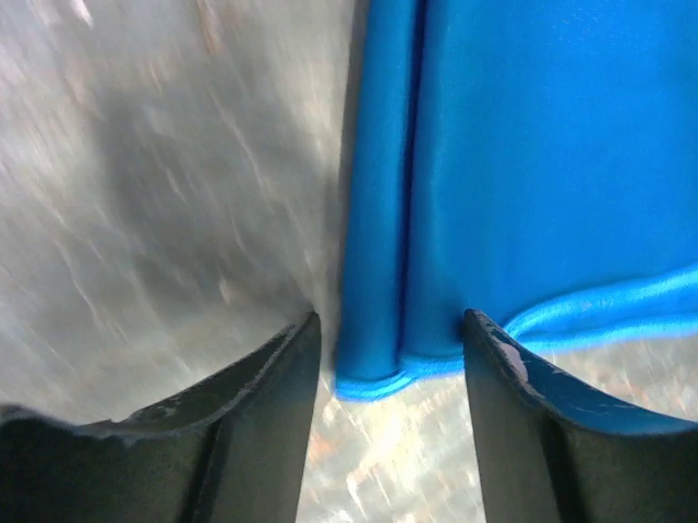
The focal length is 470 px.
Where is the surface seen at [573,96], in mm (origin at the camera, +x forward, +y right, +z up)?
(147, 73, 54)

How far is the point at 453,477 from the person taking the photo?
0.707 ft

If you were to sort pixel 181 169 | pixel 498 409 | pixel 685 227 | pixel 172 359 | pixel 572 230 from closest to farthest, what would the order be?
pixel 498 409 → pixel 181 169 → pixel 172 359 → pixel 572 230 → pixel 685 227

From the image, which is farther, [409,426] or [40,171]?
[409,426]

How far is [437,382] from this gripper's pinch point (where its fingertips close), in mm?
52

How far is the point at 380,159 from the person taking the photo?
13.3cm

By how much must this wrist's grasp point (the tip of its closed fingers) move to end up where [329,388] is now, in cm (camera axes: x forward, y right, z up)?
(1.8, -1.9, -2.6)

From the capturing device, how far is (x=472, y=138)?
0.140 m

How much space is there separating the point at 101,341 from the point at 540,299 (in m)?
0.150

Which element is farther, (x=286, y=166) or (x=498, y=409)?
(x=286, y=166)

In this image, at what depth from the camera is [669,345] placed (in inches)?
9.27

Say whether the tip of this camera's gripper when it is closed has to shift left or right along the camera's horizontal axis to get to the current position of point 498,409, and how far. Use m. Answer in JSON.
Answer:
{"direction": "right", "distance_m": 0.020}

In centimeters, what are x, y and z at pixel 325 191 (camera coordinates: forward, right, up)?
(13.5, -0.6, 2.0)

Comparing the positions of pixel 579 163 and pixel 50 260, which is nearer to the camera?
pixel 50 260

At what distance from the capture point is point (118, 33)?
0.344ft

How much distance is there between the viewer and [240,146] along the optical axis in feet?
0.402

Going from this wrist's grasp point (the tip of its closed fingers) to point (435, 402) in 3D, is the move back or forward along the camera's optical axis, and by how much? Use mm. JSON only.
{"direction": "forward", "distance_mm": 41}

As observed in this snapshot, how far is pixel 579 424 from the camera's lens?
0.199 ft

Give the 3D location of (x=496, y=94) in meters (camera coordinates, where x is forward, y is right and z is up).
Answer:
(0.137, 0.044, 0.050)

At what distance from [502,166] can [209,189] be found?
8.9 cm

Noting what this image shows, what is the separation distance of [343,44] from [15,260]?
94 millimetres

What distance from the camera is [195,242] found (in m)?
0.129

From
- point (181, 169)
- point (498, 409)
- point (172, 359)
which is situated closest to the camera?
point (498, 409)

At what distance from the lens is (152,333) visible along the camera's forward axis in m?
0.136

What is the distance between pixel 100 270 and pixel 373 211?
0.073m

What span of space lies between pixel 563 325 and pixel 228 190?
14.6 centimetres

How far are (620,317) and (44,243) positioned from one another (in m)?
0.216
